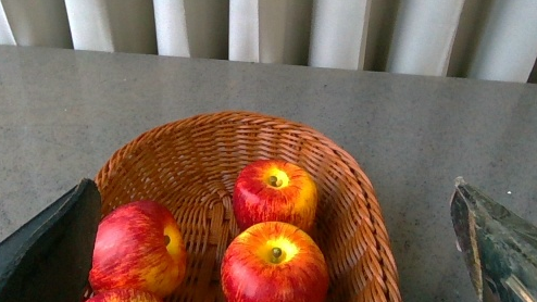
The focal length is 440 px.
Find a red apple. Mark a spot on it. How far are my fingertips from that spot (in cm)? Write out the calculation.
Where the fingertips would meet: at (269, 195), depth ≈ 10.2 cm
Red apple: at (274, 190), depth ≈ 33.5 cm
Ahead = object depth - fingertip depth = 33.5 - 10.2 = 23.3 cm
Right of the fingertips ≈ 2.4 cm
Down from the fingertips ≈ 4.5 cm
Total distance = √(ahead² + right² + down²) = √(23.3² + 2.4² + 4.5²) = 23.9 cm
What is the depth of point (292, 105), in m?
0.592
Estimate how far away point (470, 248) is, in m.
0.091
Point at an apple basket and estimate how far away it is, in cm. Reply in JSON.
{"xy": [183, 165], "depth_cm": 43.4}
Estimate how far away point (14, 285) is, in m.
0.067
